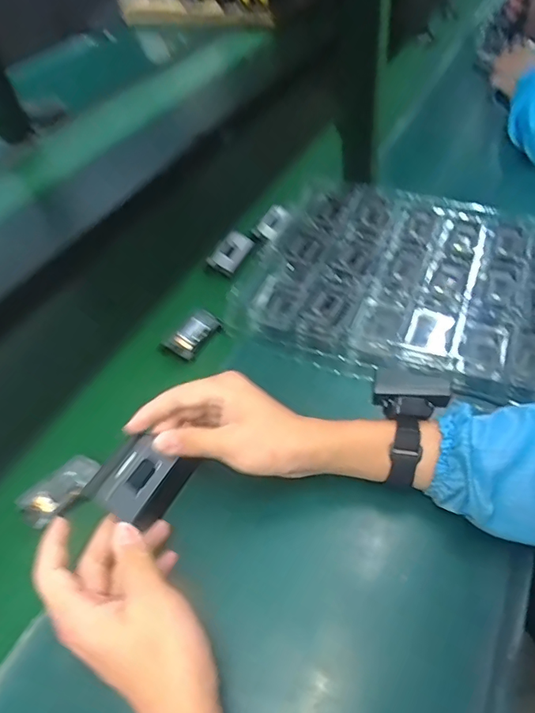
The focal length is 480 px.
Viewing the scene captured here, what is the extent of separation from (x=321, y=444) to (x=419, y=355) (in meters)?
0.176

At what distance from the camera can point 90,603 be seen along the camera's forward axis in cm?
31.7

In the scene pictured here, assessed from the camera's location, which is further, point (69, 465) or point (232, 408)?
point (69, 465)

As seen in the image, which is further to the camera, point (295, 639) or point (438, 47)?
point (438, 47)

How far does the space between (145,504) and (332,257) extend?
38.2 cm

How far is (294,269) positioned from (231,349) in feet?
0.412

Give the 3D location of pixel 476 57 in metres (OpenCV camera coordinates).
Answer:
(0.476, -0.655, 1.122)

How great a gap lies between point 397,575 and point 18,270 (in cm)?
92.0

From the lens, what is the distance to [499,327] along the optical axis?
0.532 m

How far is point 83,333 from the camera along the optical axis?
1108mm

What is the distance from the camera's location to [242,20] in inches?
55.14

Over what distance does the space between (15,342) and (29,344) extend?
0.027 m

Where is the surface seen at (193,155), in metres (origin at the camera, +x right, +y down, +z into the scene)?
(-0.130, -0.365, 0.986)

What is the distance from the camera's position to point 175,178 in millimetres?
1021

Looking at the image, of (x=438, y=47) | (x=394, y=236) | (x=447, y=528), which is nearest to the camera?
(x=447, y=528)

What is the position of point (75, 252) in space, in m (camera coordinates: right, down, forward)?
(-0.379, -0.198, 1.063)

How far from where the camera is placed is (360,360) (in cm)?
52.6

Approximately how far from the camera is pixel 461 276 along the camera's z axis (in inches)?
23.31

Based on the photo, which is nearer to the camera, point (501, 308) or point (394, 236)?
point (501, 308)

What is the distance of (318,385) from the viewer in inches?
21.45

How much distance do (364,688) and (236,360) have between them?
370 mm

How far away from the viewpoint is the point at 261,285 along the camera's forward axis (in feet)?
1.975

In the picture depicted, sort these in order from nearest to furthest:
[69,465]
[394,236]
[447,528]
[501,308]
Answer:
1. [447,528]
2. [69,465]
3. [501,308]
4. [394,236]
